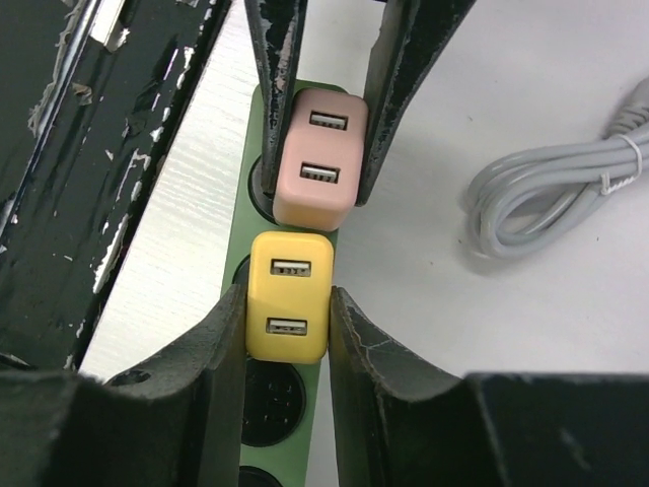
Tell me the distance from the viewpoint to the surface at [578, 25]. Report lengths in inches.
approx. 10.4 inches
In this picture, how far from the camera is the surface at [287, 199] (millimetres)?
approx. 137 millimetres
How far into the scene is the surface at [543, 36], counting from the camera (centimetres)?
approx. 26.2 centimetres
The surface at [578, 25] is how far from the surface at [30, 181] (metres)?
approx. 0.325 metres
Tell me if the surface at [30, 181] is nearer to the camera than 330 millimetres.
yes
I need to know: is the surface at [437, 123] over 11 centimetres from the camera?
yes
